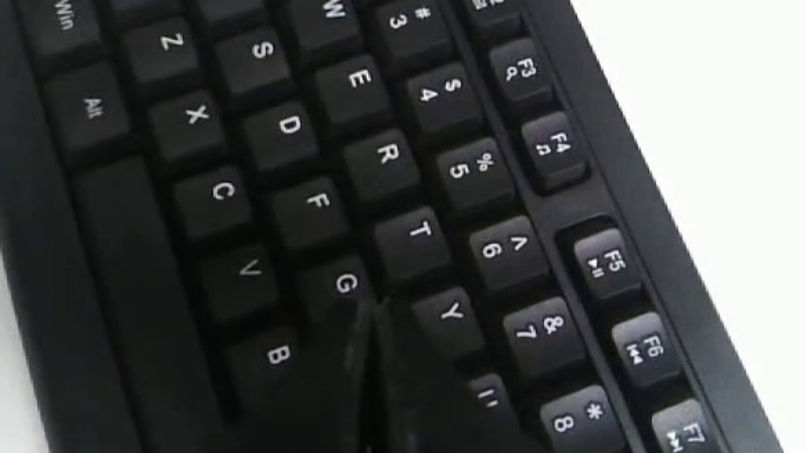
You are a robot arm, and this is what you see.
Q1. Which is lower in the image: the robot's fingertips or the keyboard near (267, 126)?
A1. The robot's fingertips

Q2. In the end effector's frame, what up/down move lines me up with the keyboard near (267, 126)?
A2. Up: 1.3 in

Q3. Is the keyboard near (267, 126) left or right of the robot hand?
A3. left

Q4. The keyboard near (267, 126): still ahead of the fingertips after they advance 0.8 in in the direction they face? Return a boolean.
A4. True

